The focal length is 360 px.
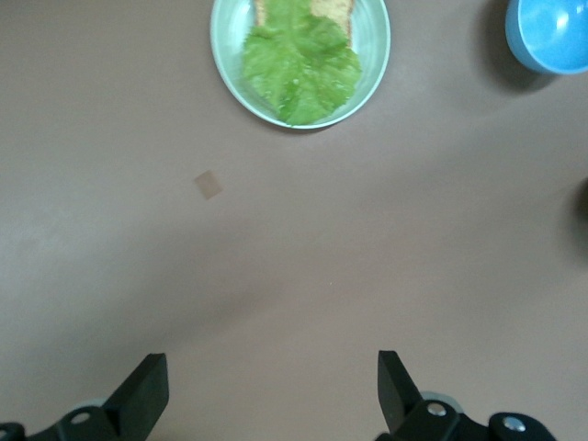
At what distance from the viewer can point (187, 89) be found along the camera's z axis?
1.350 ft

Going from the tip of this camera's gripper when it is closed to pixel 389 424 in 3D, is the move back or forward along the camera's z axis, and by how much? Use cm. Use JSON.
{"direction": "back", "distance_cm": 3.6}

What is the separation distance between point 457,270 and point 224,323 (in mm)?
323

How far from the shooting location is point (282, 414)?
498mm

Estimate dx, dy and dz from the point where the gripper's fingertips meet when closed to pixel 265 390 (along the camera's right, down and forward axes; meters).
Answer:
(-0.032, 0.166, 0.324)

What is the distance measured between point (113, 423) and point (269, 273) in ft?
1.155

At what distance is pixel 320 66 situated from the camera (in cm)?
39.3

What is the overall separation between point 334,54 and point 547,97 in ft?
0.964

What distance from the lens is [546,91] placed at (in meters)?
0.459

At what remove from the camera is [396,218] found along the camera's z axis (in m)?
0.466

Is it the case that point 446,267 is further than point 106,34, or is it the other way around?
point 446,267

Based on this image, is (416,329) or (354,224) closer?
(354,224)

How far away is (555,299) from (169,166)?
566 millimetres

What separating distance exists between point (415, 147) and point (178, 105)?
29.5cm

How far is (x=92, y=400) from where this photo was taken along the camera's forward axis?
46.2 centimetres

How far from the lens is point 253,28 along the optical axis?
0.379 metres

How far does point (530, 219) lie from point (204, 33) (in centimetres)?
48.5

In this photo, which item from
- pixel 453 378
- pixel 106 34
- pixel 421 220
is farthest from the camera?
pixel 453 378

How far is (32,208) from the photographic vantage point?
0.414m

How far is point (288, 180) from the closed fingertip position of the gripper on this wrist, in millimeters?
302

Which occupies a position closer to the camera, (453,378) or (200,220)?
(200,220)

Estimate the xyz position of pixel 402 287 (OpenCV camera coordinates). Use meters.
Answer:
(0.144, 0.085, 0.484)

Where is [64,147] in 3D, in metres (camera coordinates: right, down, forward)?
(-0.268, -0.089, 0.407)

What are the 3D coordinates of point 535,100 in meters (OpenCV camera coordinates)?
(0.311, -0.161, 0.460)

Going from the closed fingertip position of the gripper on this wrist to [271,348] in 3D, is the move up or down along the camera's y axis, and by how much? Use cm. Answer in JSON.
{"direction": "down", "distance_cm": 10.5}

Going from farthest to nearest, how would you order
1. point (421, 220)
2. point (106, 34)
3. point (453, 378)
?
point (453, 378), point (421, 220), point (106, 34)

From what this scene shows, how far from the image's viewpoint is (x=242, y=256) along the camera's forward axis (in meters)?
0.452
